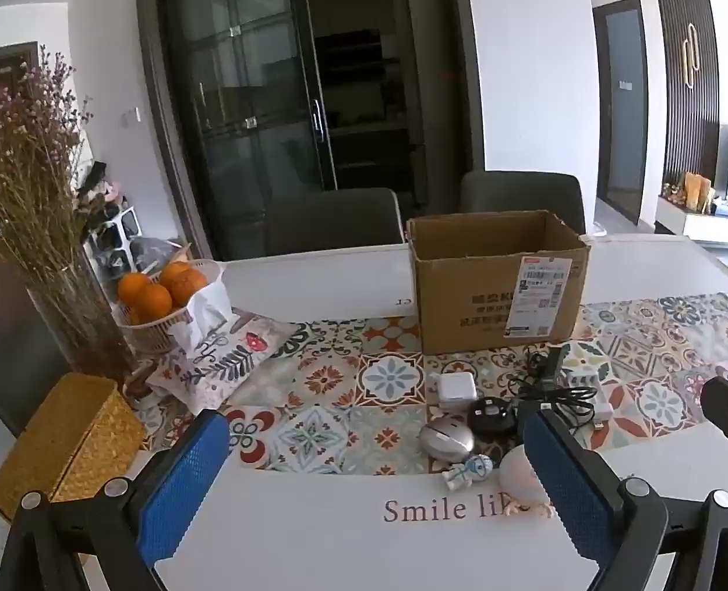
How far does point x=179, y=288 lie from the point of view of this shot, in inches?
Somewhere near 23.4 in.
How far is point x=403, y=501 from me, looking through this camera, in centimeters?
The depth is 32.1 cm.
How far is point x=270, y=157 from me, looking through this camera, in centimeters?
Approximately 169.6 cm.
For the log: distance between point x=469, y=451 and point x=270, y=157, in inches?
About 67.6 in, straight-line.
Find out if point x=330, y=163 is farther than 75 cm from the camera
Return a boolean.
True
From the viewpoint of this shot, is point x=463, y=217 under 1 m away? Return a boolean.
True
